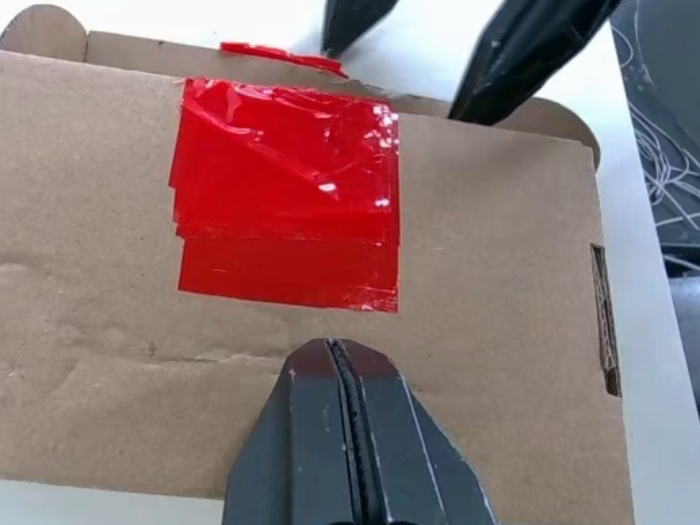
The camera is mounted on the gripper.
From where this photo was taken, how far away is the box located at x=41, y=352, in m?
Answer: 0.096 meters
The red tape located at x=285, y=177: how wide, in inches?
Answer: 1.9 inches
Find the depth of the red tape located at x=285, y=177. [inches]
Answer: 4.5 inches
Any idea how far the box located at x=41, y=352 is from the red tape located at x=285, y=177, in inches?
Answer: 2.3 inches
